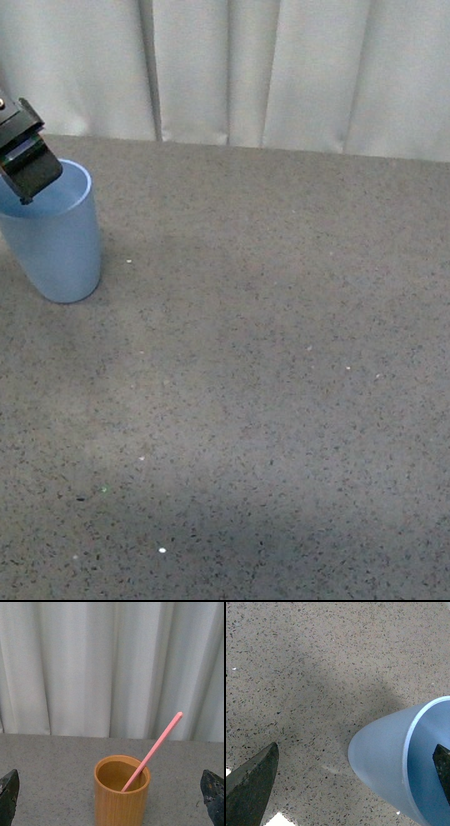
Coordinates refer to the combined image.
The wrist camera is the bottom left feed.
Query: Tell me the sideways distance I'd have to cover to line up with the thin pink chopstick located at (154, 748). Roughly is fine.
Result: 9 cm to the right
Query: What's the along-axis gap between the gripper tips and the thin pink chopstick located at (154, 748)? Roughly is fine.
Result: 18 cm
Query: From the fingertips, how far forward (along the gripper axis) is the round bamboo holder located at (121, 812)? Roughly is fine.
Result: 13 cm
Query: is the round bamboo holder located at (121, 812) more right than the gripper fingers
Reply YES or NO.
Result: YES
